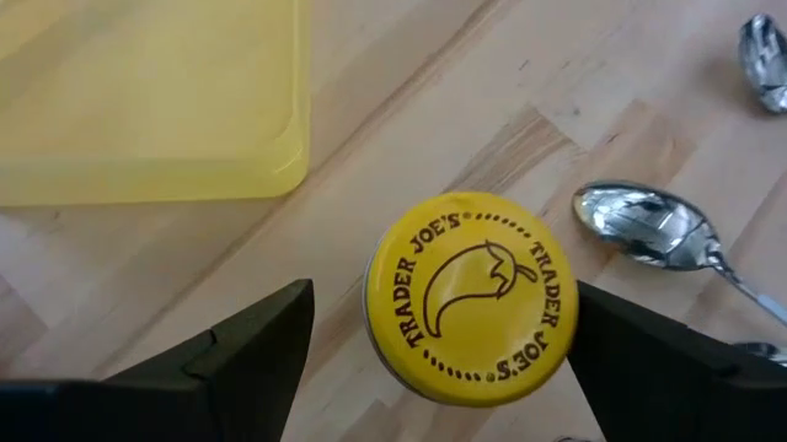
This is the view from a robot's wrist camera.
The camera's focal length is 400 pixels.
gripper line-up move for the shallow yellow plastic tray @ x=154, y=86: 142 mm left and 53 mm up.
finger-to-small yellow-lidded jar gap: 25 mm.
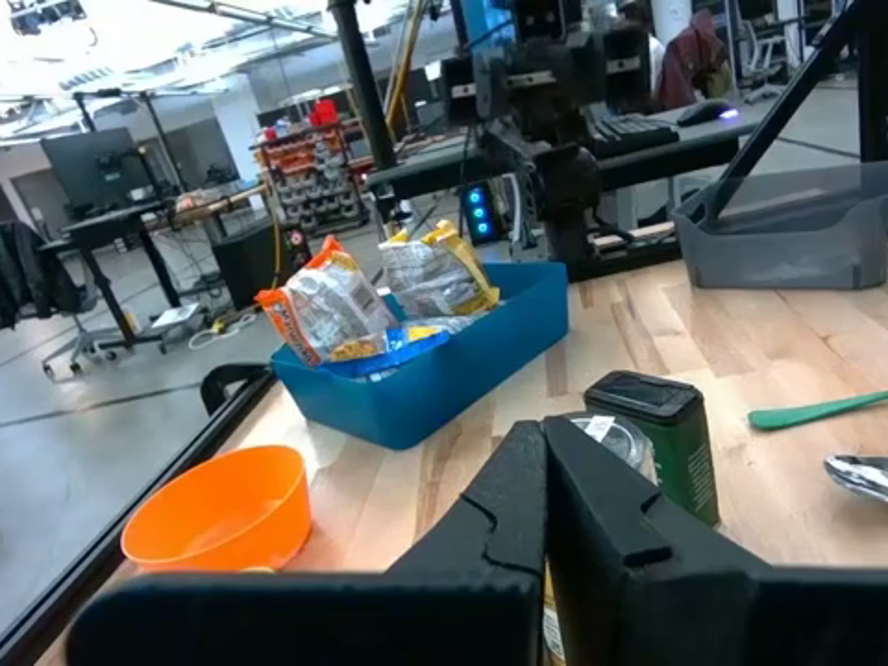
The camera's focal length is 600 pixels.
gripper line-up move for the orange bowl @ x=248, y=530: 149 mm left and 172 mm down.
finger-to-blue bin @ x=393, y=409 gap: 367 mm.
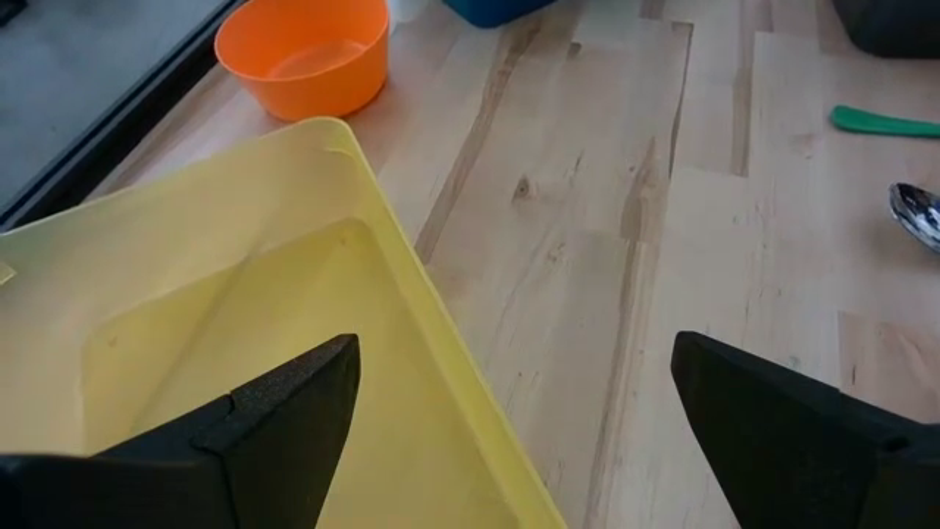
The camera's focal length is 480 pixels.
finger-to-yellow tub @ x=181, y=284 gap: 236 mm.
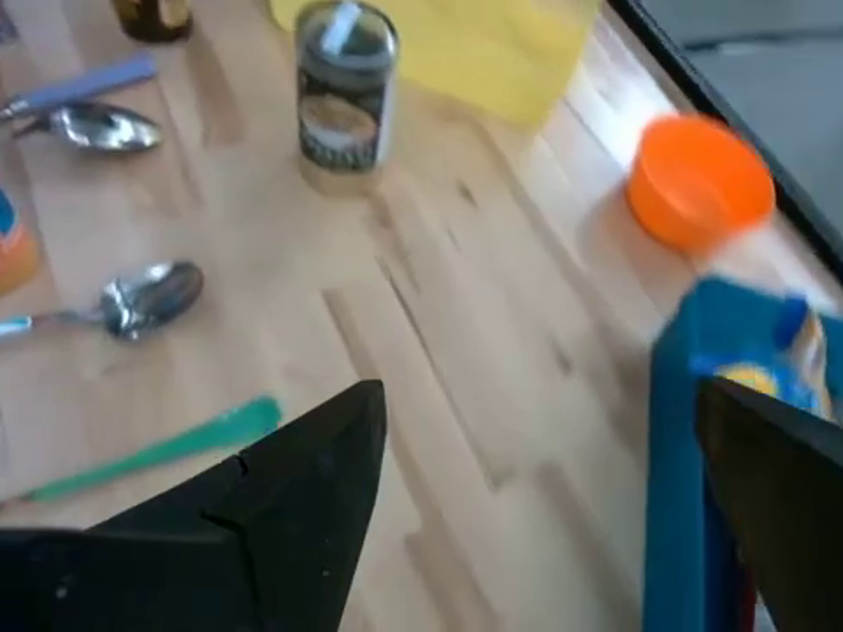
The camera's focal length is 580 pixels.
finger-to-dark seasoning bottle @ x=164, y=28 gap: 447 mm.
